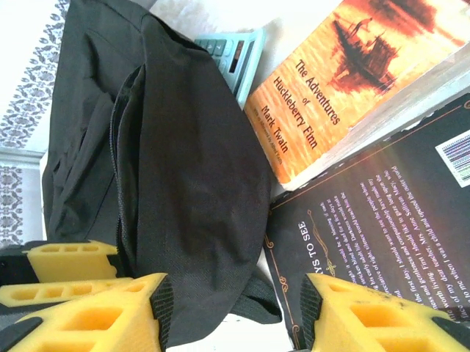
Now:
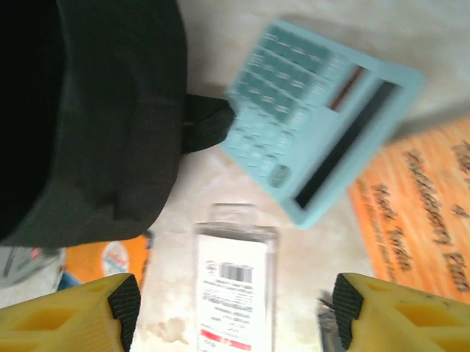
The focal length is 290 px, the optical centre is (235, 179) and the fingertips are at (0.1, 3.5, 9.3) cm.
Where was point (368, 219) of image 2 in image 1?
[263, 130]
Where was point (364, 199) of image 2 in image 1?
[259, 119]
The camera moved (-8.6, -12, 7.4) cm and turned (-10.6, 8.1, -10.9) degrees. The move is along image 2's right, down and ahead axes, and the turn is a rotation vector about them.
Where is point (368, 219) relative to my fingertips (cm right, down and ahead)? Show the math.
In image 1: (263, 130)
Lens distortion: small
Corrected for the turn = (263, 130) rotated by (10.6, -8.1, 10.9) degrees = (237, 76)
Parallax in y = 76 - 219 = -143 px
Pixels from centre = 76 - 179 = -103 px
Depth = (focal length * move down - pixels from centre * move ahead) / parallax = (290 * (-12) - (-103) * 7.4) / (-143) = (-3480 - (-762.2)) / (-143) = -2717.8 / (-143) = 19.0 cm
Right of the camera = (x - centre x) * depth / focal length = (368 - 235) * 19.0 / 290 = 8.7 cm
Down from the camera = (y - centre y) * depth / focal length = (219 - 179) * 19.0 / 290 = 2.6 cm
Offset = (right, down, depth) - fingertips = (8.7, 2.6, 19.0) - (0.1, 3.5, 9.3) = (8.6, -0.9, 9.7) cm
Between the fingers? no
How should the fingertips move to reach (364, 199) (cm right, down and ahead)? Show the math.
In image 1: (259, 119)
Lens distortion: small
Corrected for the turn = (259, 119) rotated by (10.6, -8.1, 10.9) degrees = (235, 63)
Parallax in y = 63 - 199 = -136 px
Pixels from centre = 63 - 179 = -116 px
Depth = (focal length * move down - pixels from centre * move ahead) / parallax = (290 * (-12) - (-116) * 7.4) / (-136) = (-3480 - (-858.4)) / (-136) = -2621.6 / (-136) = 19.3 cm
Right of the camera = (x - centre x) * depth / focal length = (364 - 235) * 19.3 / 290 = 8.6 cm
Down from the camera = (y - centre y) * depth / focal length = (199 - 179) * 19.3 / 290 = 1.3 cm
Offset = (right, down, depth) - fingertips = (8.6, 1.3, 19.3) - (0.1, 3.5, 9.3) = (8.5, -2.2, 10.0) cm
Between the fingers? no
